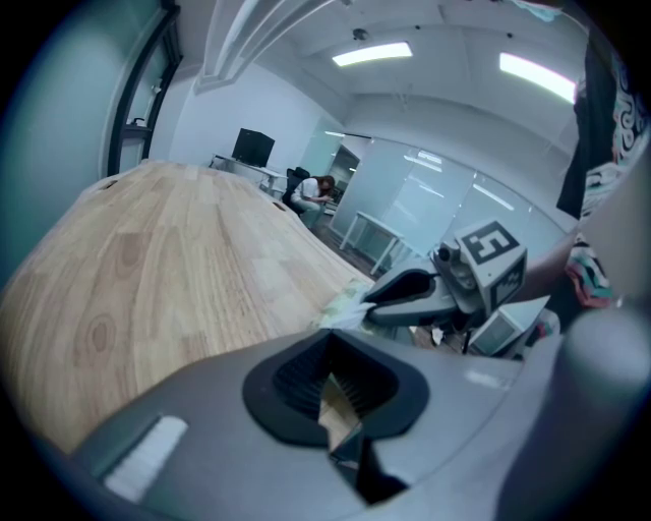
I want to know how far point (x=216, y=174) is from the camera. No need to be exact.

roughly 775mm

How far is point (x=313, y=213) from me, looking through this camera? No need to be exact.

roughly 2435mm

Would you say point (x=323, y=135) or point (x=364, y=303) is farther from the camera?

point (x=323, y=135)

